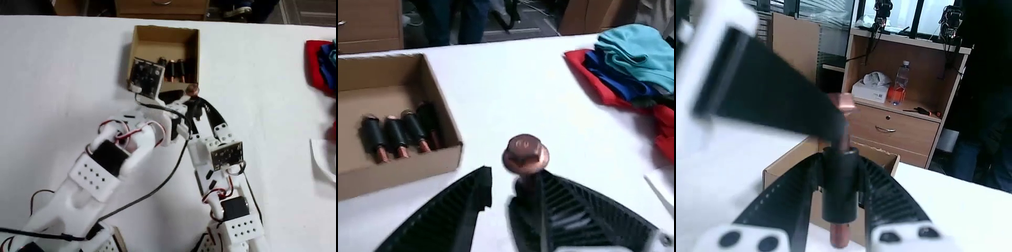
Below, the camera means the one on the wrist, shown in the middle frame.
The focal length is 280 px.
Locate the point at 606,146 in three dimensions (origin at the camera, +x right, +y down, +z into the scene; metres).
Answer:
(0.149, 0.030, 0.409)

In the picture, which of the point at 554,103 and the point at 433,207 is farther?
the point at 554,103

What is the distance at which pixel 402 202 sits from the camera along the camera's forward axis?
0.932 ft

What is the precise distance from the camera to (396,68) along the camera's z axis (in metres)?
0.361

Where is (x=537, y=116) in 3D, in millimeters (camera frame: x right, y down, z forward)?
(48, -13, 413)

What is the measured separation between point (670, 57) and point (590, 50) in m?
0.141

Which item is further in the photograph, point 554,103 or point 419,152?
point 554,103

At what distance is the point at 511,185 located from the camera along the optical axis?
32.7 cm

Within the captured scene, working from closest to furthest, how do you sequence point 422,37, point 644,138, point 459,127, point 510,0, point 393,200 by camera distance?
point 393,200
point 459,127
point 644,138
point 422,37
point 510,0

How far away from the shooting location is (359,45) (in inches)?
45.83

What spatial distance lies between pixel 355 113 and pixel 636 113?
17.02 inches

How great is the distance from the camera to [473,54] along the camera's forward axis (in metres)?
0.470

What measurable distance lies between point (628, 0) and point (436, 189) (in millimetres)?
1976

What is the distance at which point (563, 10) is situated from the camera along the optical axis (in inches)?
93.45

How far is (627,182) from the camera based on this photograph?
374 millimetres

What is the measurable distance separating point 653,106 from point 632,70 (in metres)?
0.069

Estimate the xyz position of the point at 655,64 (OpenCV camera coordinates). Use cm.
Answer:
(24.6, -10.2, 45.7)

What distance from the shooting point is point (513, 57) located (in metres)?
0.494

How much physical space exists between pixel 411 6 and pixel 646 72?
1.786 meters

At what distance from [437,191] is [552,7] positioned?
2.463 m

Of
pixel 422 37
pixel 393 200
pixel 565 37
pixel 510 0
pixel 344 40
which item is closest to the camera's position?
pixel 393 200

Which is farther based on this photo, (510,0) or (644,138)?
(510,0)

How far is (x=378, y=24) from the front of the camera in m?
1.132
